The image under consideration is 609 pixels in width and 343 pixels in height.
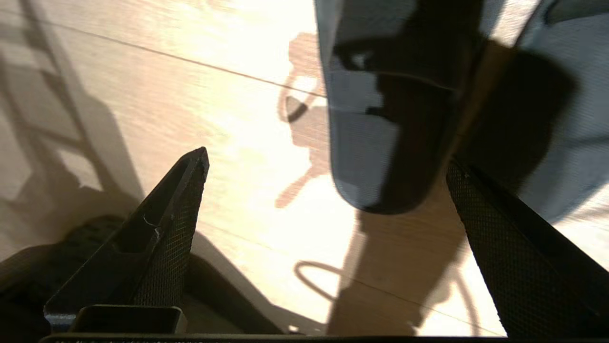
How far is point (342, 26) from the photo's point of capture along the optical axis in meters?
0.181

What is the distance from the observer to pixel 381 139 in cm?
22.1

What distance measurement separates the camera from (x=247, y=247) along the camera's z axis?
354 mm

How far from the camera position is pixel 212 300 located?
18.18 inches

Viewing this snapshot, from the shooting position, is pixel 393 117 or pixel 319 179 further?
pixel 319 179

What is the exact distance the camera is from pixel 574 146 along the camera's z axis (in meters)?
0.167

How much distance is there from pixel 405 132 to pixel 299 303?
10.63 inches

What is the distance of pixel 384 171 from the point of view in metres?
0.236

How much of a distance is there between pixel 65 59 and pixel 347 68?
0.260 m

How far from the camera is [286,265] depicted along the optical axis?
1.140ft

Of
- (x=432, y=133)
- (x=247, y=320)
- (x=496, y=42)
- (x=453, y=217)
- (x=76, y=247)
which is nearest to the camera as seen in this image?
(x=496, y=42)

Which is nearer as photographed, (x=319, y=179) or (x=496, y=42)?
(x=496, y=42)

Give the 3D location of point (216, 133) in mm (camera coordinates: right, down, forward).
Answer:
(-78, -34, 270)

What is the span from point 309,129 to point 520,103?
0.447 ft

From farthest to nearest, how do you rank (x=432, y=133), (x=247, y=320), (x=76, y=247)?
(x=247, y=320) > (x=76, y=247) > (x=432, y=133)

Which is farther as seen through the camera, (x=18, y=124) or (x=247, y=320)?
(x=247, y=320)

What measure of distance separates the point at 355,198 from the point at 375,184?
0.024 meters

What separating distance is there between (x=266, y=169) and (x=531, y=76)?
198 millimetres

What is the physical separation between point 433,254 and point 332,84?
17.5cm

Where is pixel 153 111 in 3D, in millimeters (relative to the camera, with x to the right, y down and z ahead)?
(-139, -56, 278)

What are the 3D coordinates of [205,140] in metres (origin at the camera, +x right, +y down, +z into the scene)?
(-0.091, -0.029, 0.278)

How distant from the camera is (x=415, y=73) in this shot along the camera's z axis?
0.182 m

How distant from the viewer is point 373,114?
0.693 ft
